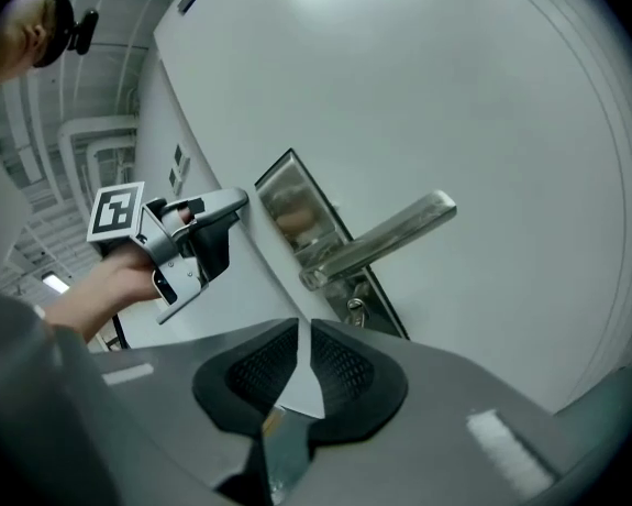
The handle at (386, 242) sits 4.3 in from the camera.
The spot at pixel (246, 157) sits 7.5 in from the camera.
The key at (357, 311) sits 8.0 in from the camera.
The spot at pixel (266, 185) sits 7.5 in from the camera.
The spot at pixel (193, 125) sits 7.8 in from the camera.
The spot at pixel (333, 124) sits 5.6 in from the camera.
